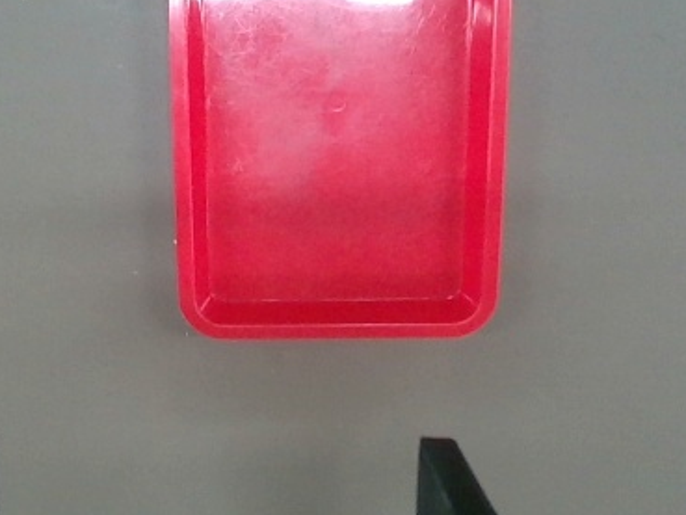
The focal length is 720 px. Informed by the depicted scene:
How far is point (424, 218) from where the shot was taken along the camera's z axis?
0.62m

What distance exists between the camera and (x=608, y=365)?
67.4 centimetres

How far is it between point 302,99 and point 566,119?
0.719ft

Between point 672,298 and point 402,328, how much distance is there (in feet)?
0.79

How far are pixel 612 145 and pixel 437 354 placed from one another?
0.23 meters

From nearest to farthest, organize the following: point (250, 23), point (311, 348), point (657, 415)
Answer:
1. point (250, 23)
2. point (311, 348)
3. point (657, 415)

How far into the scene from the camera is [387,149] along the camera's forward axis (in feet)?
1.98

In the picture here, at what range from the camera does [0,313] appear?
613 millimetres

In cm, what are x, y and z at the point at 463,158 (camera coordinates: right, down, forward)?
(9.9, -8.3, 61.0)

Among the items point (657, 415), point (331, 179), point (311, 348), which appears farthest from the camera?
point (657, 415)

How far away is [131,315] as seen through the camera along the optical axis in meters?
0.62

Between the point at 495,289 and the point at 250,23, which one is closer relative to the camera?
the point at 250,23

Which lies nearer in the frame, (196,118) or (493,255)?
(196,118)

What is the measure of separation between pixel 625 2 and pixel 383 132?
0.22 metres

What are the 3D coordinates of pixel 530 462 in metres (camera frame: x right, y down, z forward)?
(0.168, 0.184, 0.694)

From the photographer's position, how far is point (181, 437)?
25.97 inches

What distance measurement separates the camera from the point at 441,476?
0.14 metres

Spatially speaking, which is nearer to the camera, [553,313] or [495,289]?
[495,289]

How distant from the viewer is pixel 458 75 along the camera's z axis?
1.937ft

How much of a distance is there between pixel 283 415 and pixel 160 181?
23.8cm

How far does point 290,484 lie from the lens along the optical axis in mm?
681

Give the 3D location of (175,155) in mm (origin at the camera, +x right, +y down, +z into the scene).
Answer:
(-133, -81, 558)

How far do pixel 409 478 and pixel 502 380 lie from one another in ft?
0.41
